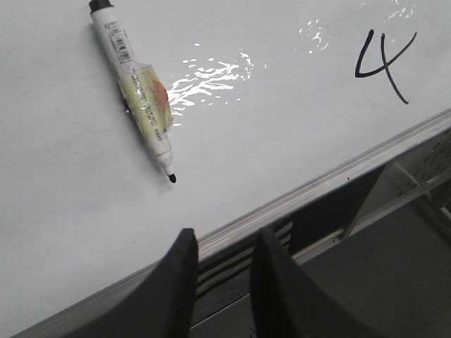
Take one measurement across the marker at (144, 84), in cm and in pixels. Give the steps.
Real size ≈ 2.8 cm
Opposite edges: (123, 96), (158, 78)
Size in the image = √((158 - 123)² + (96 - 78)²) = 39 px
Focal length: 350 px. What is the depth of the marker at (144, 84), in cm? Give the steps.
Depth = focal length · real size / size in the image = 350 · 2.8 / 39 = 25.1 cm
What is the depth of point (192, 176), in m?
0.278
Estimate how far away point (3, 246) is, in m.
0.243
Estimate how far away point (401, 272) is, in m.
1.106
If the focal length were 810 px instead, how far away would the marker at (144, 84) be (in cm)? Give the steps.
Depth = focal length · real size / size in the image = 810 · 2.8 / 39 = 58.2 cm
